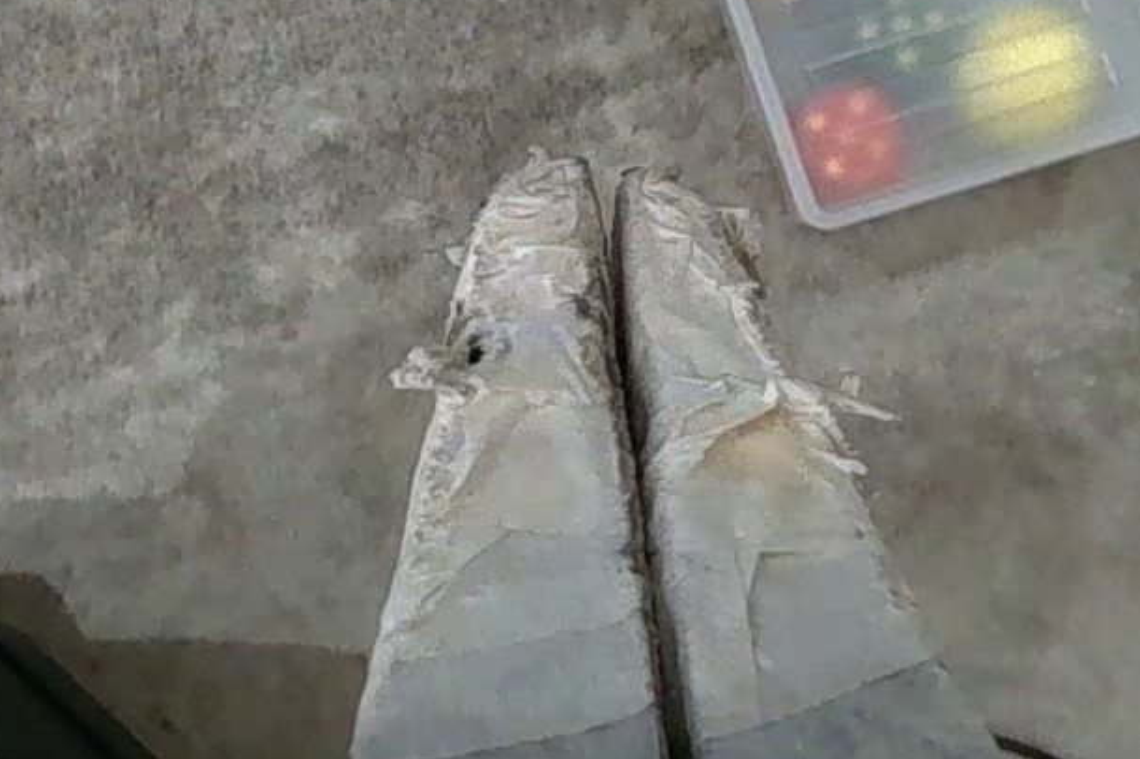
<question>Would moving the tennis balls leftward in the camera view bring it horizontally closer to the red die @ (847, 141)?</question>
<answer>yes</answer>
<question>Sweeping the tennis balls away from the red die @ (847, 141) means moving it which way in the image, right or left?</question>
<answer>right</answer>
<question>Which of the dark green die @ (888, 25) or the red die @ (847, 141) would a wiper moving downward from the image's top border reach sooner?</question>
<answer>the dark green die</answer>
